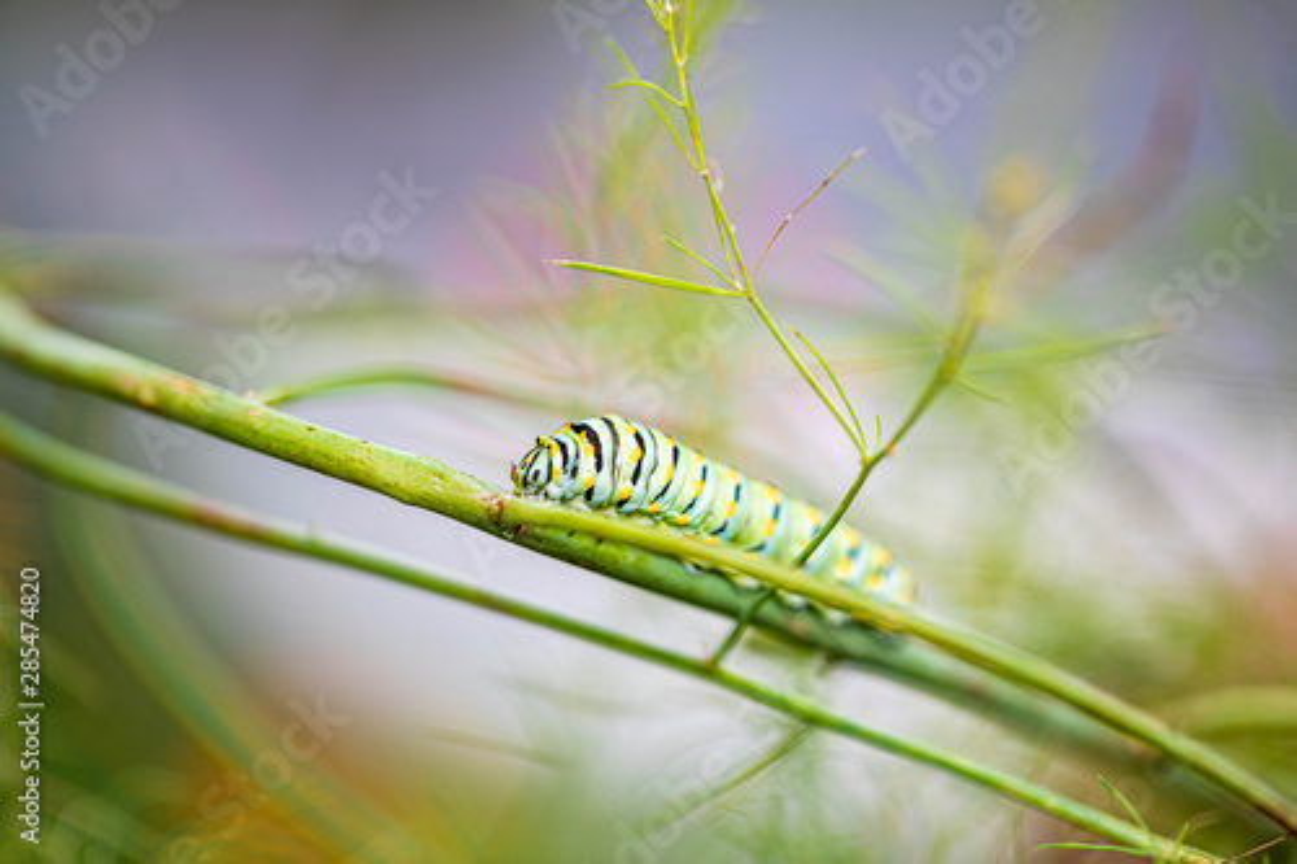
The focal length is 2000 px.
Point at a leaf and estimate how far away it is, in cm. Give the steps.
Location: (1059, 351)
Endpoints: (966, 367), (1166, 330)
Apparent size = √((1166 − 966)² + (367 − 330)²) = 203 px
Actual size ≈ 2.0 cm
Depth = focal length × actual size ÷ apparent size = 2000 × 2.0 ÷ 203 = 19.7 cm
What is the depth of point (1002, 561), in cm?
26.5
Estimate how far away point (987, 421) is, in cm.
27.9
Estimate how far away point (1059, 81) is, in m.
0.28
